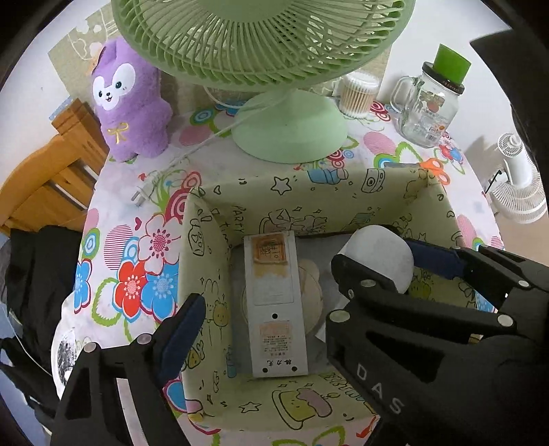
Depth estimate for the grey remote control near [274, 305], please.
The camera is 6.2 inches from the grey remote control near [274, 305].
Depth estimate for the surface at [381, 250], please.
The camera is 4.9 inches from the surface at [381, 250].
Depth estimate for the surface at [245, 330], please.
The camera is 7.0 inches from the surface at [245, 330].
